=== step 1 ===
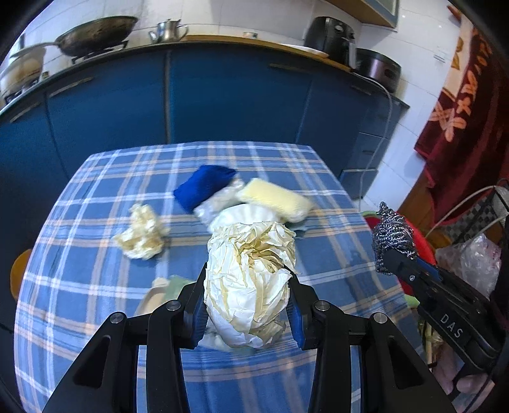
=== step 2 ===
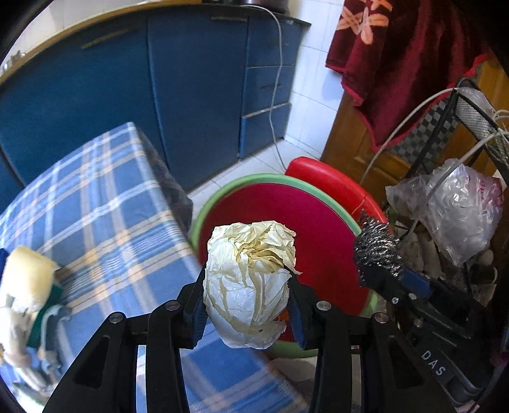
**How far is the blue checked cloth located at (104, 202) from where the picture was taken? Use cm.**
The blue checked cloth located at (104, 202) appears at a camera distance of 16.7 cm.

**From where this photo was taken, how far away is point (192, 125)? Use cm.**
Measured from the camera, point (192, 125) is 63.3 cm away.

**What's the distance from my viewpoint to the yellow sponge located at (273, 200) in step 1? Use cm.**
The distance between the lens and the yellow sponge located at (273, 200) in step 1 is 23.3 cm.

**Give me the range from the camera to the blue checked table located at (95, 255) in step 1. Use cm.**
The blue checked table located at (95, 255) in step 1 lies at roughly 18.7 cm from the camera.

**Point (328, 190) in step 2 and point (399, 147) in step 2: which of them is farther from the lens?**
Of point (328, 190) in step 2 and point (399, 147) in step 2, the one farther from the camera is point (399, 147) in step 2.

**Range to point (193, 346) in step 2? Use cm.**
From where the picture was taken, point (193, 346) in step 2 is about 6.6 cm away.

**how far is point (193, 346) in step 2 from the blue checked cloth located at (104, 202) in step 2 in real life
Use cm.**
The 3D distance between the blue checked cloth located at (104, 202) in step 2 and point (193, 346) in step 2 comes to 17.9 cm.

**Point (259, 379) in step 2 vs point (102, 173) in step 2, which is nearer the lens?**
Measured from the camera, the closer of point (259, 379) in step 2 and point (102, 173) in step 2 is point (259, 379) in step 2.

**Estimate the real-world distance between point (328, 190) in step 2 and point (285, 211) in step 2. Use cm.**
The straight-line distance between point (328, 190) in step 2 and point (285, 211) in step 2 is 9.1 cm.

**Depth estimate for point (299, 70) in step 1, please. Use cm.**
The camera sees point (299, 70) in step 1 at a depth of 49.2 cm.

